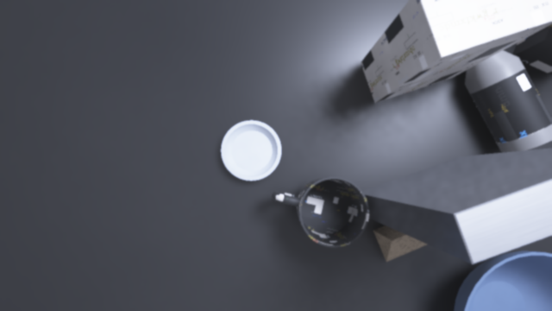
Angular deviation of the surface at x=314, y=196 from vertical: 90°
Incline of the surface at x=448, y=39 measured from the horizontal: 0°
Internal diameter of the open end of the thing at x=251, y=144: 0.066 m
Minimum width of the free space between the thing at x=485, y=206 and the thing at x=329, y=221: 0.006 m
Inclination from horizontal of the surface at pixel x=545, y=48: 90°
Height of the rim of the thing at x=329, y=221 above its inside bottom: 0.058 m
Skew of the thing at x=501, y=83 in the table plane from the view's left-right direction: 63°
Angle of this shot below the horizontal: 87°
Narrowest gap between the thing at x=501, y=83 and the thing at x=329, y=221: 0.183 m
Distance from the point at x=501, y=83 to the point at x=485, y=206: 0.241 m
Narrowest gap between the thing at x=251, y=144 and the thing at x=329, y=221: 0.025 m
